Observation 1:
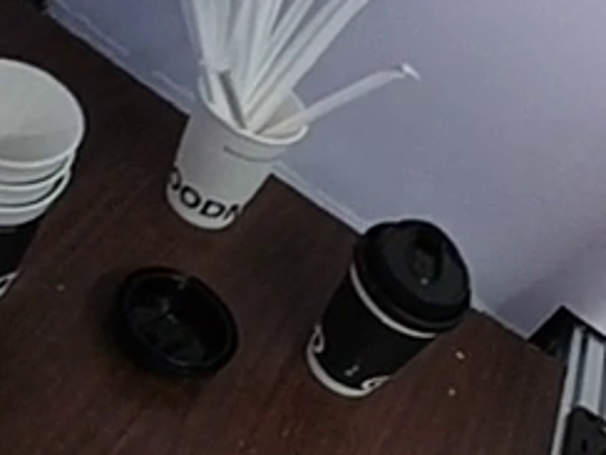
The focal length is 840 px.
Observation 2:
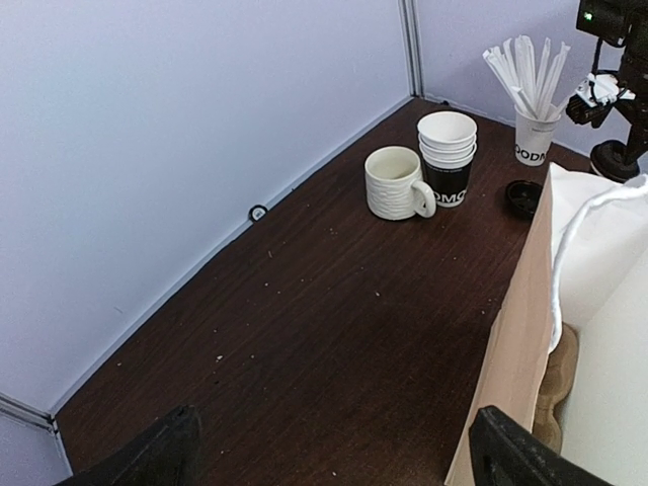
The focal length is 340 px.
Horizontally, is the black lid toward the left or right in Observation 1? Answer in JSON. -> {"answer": "right"}
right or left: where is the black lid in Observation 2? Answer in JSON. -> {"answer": "right"}
